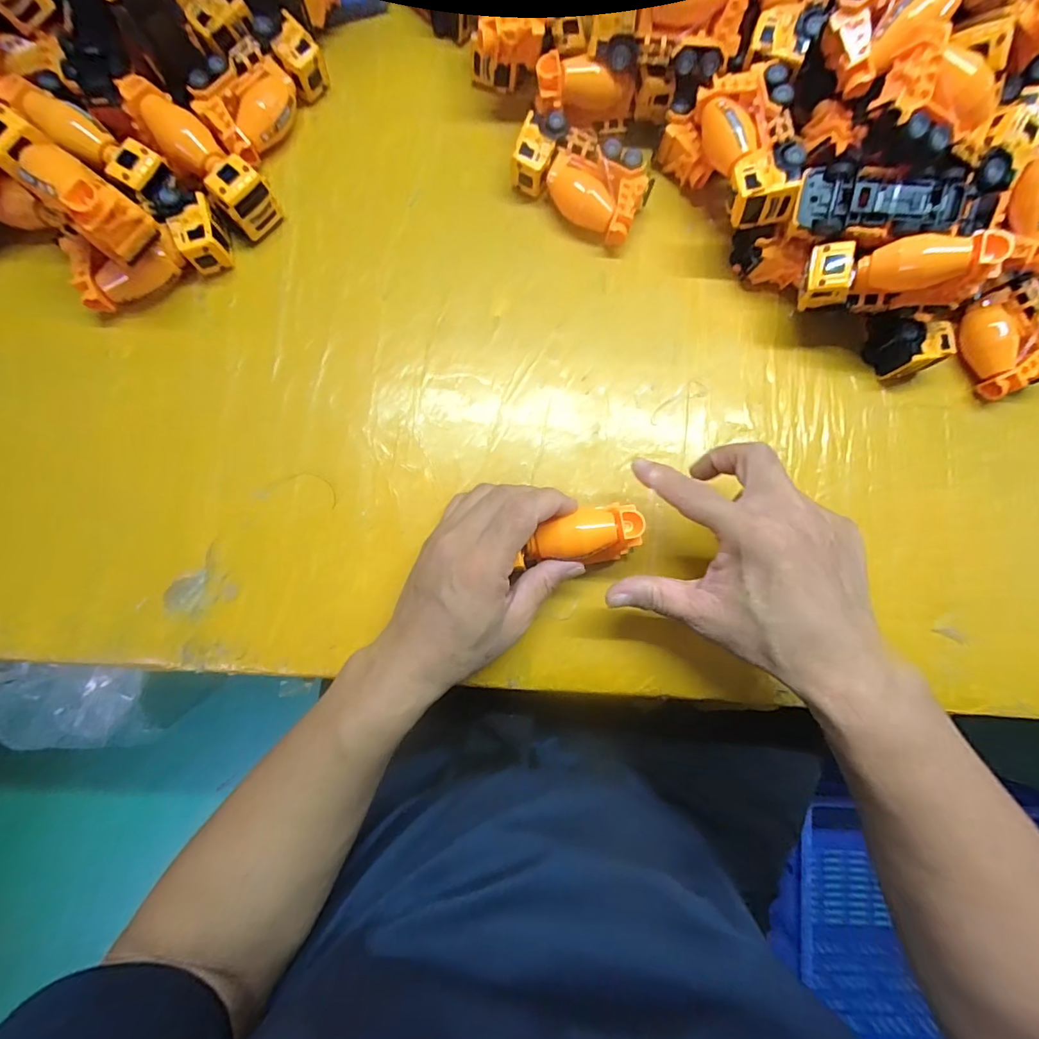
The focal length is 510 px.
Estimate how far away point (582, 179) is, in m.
0.370
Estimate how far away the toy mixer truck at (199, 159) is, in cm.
36.1
